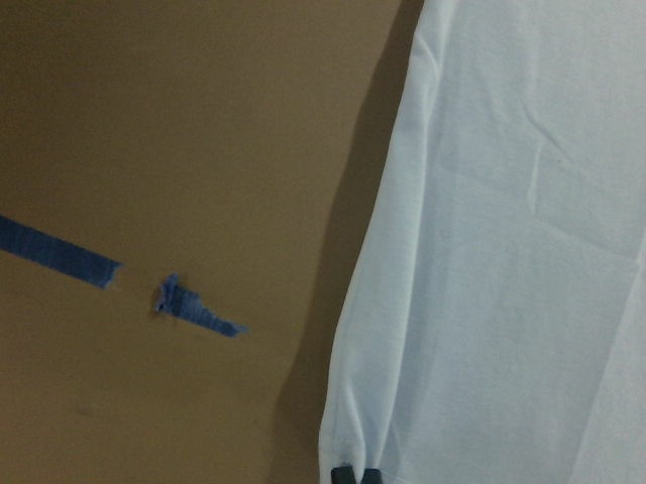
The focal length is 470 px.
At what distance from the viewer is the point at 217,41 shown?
0.178m

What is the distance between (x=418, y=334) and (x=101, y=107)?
5.78 inches

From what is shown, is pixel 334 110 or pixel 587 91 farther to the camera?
pixel 587 91

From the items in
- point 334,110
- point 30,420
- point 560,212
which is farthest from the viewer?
point 560,212

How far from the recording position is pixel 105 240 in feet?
0.542

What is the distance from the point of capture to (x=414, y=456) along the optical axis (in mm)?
187

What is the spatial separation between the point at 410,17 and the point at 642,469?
0.224 meters

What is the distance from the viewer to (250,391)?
0.173 meters

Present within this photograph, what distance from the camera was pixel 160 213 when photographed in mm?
170

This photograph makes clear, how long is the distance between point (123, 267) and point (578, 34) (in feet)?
0.726

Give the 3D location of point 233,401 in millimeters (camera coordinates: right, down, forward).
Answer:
(-33, 57, 172)

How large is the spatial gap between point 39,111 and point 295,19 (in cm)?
10.0

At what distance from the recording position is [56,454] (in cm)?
15.8

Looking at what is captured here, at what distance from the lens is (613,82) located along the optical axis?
0.715 feet

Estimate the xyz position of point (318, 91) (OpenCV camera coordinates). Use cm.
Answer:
(-0.2, -6.1, 18.6)

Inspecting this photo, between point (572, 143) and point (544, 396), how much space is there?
0.369 ft

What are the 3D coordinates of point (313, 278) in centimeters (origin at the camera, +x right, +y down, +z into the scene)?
(-0.4, 1.3, 18.1)

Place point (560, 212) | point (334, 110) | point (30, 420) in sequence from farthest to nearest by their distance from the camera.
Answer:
point (560, 212) > point (334, 110) > point (30, 420)

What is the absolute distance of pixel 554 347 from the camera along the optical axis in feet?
0.666

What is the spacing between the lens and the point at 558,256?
0.206 m

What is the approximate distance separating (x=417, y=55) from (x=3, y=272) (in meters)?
0.176

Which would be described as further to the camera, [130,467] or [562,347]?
[562,347]

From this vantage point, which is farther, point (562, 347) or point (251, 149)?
point (562, 347)
